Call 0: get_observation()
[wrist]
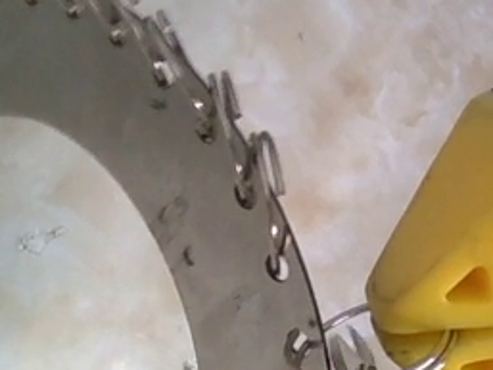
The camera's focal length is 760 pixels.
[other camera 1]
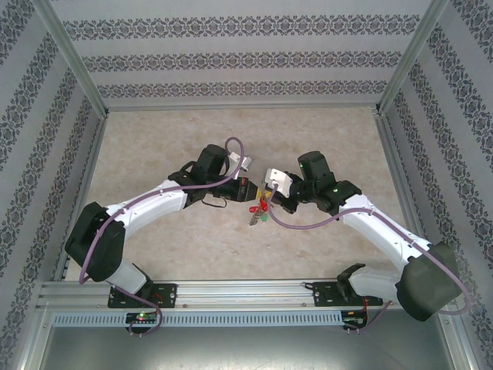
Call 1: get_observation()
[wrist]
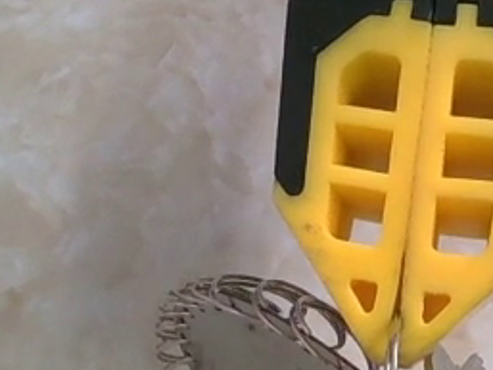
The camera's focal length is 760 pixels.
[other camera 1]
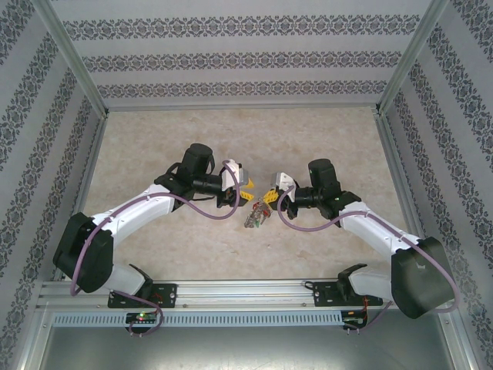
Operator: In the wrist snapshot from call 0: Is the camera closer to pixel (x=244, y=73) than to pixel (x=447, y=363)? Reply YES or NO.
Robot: NO.
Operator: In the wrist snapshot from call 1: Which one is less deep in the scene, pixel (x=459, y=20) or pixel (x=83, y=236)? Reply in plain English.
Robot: Between pixel (x=459, y=20) and pixel (x=83, y=236), the one that comes first in depth is pixel (x=459, y=20).
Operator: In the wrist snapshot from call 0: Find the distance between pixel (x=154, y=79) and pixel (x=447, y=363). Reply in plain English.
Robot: The actual distance between pixel (x=154, y=79) and pixel (x=447, y=363) is close to 6.3 centimetres.
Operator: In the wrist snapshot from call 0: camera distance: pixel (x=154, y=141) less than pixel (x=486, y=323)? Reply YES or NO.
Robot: NO.
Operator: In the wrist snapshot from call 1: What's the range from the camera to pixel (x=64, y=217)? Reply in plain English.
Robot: From the lens, pixel (x=64, y=217) is about 37.7 centimetres away.
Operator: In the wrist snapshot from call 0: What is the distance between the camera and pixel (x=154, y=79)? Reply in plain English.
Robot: In camera coordinates, pixel (x=154, y=79) has a depth of 12.3 centimetres.
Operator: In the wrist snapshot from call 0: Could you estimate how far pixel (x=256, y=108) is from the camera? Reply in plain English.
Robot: Pixel (x=256, y=108) appears at a camera distance of 31.5 centimetres.
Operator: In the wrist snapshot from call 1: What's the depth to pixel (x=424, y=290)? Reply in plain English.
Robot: The estimated depth of pixel (x=424, y=290) from the camera is 13.0 centimetres.
